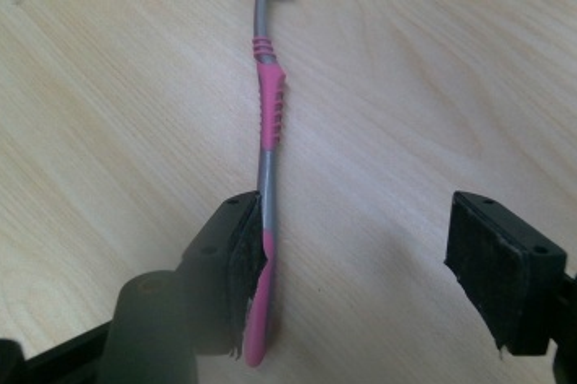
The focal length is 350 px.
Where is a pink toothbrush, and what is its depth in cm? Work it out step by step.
Location: (270, 74)
Opposite edges: (259, 363), (269, 38)
Apparent span = √((269 − 259)² + (363 − 38)²) = 325 px
True span ≈ 13.5 cm
Distance from the camera = focal length × true span ÷ apparent span = 350 × 13.5 ÷ 325 = 14.5 cm
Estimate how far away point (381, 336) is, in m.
0.135
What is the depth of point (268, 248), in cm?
13.9
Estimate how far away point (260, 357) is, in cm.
13.1
